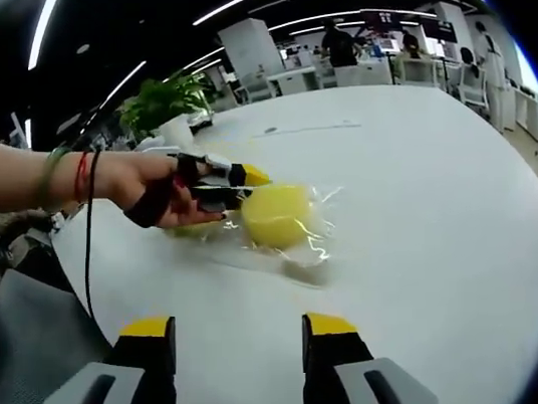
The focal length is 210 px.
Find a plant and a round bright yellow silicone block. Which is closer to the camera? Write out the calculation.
Plant: pixel (160, 102), depth ≈ 67.2 cm
Round bright yellow silicone block: pixel (275, 212), depth ≈ 21.6 cm
Depths: 21.6 < 67.2
Closer to the camera: round bright yellow silicone block
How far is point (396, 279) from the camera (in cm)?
14.4
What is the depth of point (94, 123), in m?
4.59
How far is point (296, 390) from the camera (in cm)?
11.6
